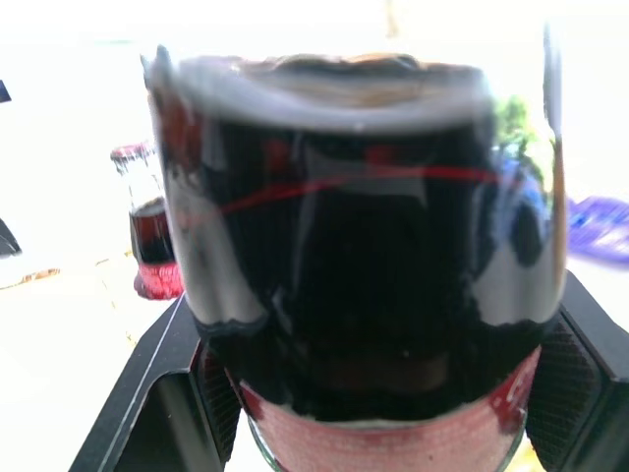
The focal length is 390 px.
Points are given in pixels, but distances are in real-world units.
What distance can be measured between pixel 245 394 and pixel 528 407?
0.049m

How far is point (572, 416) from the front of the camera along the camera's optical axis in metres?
0.060

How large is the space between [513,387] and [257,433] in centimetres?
4.3

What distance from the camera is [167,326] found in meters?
0.067

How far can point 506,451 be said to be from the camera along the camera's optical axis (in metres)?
0.067

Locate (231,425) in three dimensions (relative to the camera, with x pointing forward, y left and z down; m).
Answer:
(0.068, 0.014, 0.033)

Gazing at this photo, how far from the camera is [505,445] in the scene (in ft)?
0.214

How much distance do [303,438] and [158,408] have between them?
22 mm

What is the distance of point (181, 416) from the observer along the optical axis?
0.062m

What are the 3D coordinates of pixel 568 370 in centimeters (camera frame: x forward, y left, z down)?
(6.1, -4.1, 2.1)

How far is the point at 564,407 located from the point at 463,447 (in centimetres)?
1.8

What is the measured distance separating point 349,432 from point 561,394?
0.036 m

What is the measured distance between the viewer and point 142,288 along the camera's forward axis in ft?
0.875

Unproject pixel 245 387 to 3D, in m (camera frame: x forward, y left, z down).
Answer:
(0.061, 0.010, 0.024)

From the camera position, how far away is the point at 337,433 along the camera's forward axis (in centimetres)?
5.7

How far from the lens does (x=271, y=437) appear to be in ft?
0.210

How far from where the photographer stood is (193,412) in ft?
0.204
